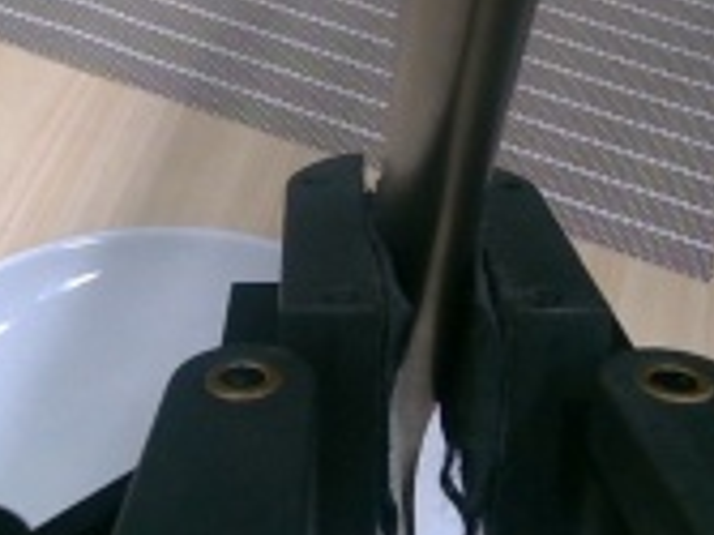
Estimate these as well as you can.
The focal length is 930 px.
depth to the plate at (2, 408) ... 9.6 inches.
distance the plate at (2, 408) to pixel (707, 288) ... 8.2 inches.
nearer item, pixel (352, 511) vs pixel (113, 160) ... Pixel (352, 511).
pixel (455, 177) depth ... 3.0 inches.
viewer distance to pixel (617, 190) ... 11.9 inches.
pixel (583, 92) depth value ... 12.5 inches.
depth of pixel (185, 340) ... 10.1 inches.
